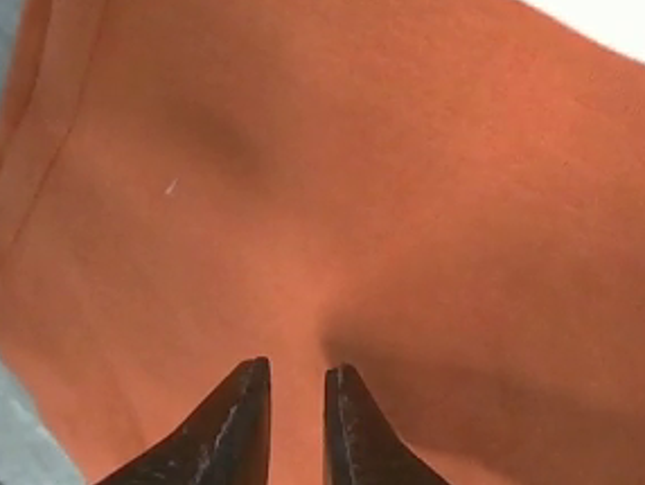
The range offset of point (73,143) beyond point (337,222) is 2.9 centimetres.
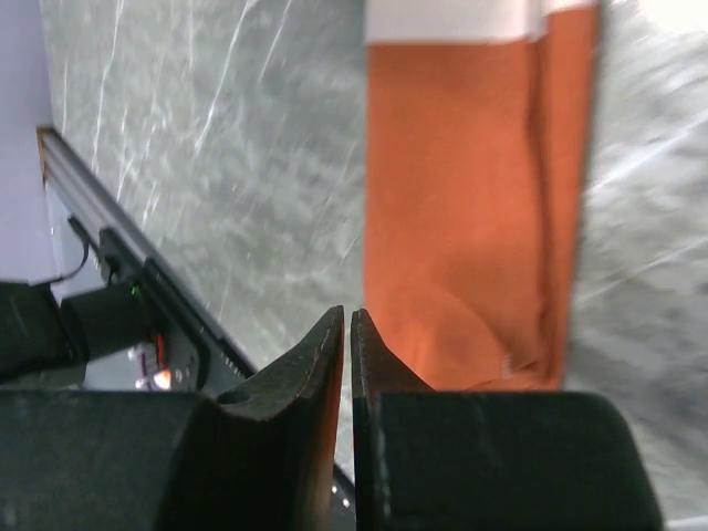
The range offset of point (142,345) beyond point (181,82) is 11.4 centimetres.
